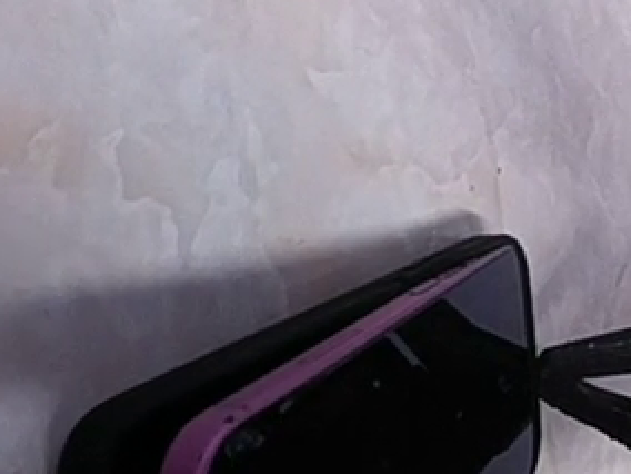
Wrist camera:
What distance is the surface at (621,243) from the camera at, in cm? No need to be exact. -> Roughly 33 centimeters.
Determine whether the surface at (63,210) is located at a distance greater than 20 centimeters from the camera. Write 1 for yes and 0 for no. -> 0
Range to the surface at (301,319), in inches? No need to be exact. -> Roughly 6 inches.
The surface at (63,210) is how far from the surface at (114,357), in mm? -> Roughly 25 millimeters.
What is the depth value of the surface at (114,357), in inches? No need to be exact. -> Roughly 5 inches.
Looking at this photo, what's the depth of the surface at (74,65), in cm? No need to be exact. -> Roughly 12 centimeters.
